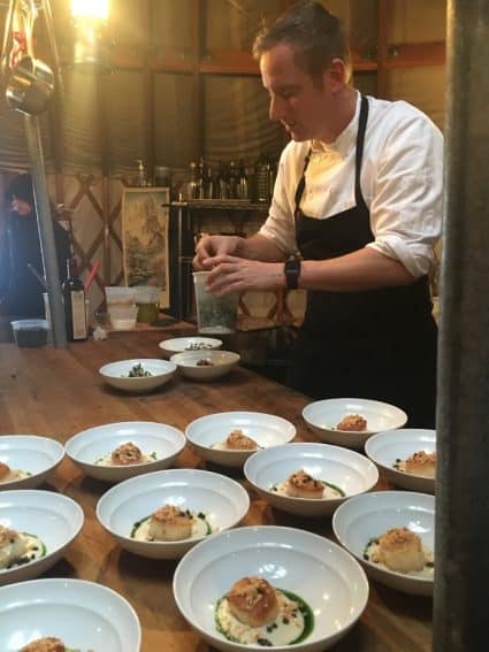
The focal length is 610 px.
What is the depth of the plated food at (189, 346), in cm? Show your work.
Edges: (159, 348), (221, 339)
Real span ≈ 20.0 cm
Apparent span = √((221 - 159)² + (348 - 339)²) = 63 px
Distance from the camera = focal length × real span / apparent span = 610 × 20.0 / 63 = 193.7 cm
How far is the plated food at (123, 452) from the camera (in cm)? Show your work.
Edges: (96, 462), (156, 456)
Real span ≈ 10.6 cm
Apparent span = √((156 - 96)² + (462 - 456)²) = 60 px
Distance from the camera = focal length × real span / apparent span = 610 × 10.6 / 60 = 107.8 cm
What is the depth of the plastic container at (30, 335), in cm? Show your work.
Edges: (12, 331), (49, 331)
Real span ≈ 12.4 cm
Apparent span = 49 - 12 = 37 px
Distance from the camera = focal length × real span / apparent span = 610 × 12.4 / 37 = 204.4 cm
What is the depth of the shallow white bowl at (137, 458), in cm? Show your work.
Edges: (71, 461), (184, 433)
Real span ≈ 22.5 cm
Apparent span = √((184 - 71)² + (461 - 433)²) = 116 px
Distance from the camera = focal length × real span / apparent span = 610 × 22.5 / 116 = 118.3 cm
